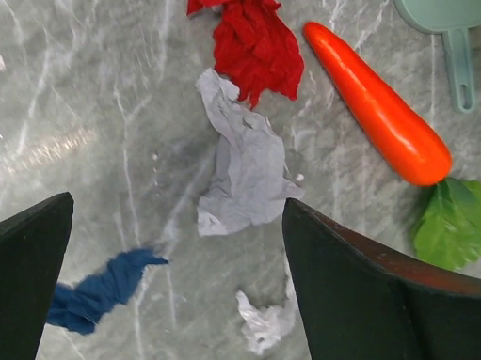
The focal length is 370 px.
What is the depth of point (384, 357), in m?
0.072
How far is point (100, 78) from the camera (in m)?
0.285
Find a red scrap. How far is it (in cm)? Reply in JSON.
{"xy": [255, 53], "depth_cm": 27.7}
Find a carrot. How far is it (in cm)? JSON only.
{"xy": [408, 144], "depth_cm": 30.3}
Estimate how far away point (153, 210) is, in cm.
29.6
